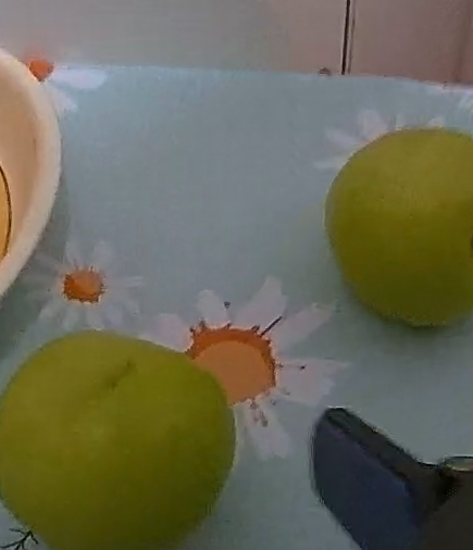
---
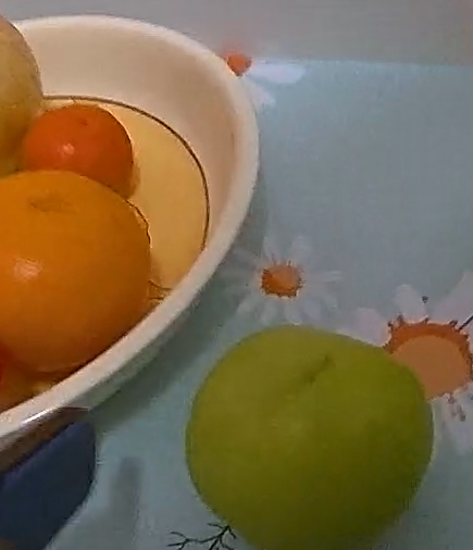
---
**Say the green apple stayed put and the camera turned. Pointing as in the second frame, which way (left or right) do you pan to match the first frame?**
right

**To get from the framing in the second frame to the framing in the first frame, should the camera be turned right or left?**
right

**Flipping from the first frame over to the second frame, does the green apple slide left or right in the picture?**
right

